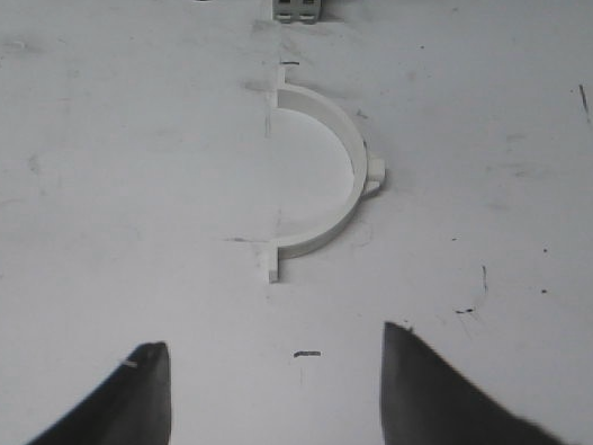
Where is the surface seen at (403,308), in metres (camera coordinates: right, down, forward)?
(0.064, 0.051, 0.336)

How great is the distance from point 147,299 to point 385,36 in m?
0.262

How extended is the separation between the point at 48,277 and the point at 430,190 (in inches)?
9.79

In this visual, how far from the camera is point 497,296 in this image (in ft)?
1.119

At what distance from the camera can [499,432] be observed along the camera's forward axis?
78mm

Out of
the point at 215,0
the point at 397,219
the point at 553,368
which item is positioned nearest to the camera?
the point at 553,368

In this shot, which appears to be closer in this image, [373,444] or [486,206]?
[373,444]

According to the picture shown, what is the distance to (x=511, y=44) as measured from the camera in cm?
42.7

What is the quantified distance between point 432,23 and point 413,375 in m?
0.391

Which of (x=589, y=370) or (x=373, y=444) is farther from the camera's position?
(x=589, y=370)

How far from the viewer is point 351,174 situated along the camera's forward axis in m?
0.376

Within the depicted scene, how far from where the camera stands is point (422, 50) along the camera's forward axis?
1.385 feet

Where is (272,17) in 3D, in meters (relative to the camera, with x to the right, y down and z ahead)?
(-0.018, -0.157, 0.428)

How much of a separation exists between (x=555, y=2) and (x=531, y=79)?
0.268ft

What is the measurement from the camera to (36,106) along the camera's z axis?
1.267ft

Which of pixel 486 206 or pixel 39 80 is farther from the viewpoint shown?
pixel 39 80

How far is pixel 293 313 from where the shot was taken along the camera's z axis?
332 millimetres

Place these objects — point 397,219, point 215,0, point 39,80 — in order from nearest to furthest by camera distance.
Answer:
point 397,219 → point 39,80 → point 215,0

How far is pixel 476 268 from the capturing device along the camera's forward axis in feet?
1.144

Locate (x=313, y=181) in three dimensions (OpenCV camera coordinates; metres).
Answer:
(0.011, -0.027, 0.371)

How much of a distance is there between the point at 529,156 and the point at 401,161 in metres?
0.086

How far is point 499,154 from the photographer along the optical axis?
1.263 feet

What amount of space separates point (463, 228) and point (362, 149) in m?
0.081
